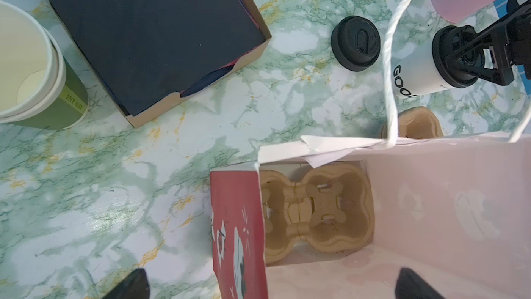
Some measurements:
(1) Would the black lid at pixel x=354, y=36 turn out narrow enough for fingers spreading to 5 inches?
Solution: yep
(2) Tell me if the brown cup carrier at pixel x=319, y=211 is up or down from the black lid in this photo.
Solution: down
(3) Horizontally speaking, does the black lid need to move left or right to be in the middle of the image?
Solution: left
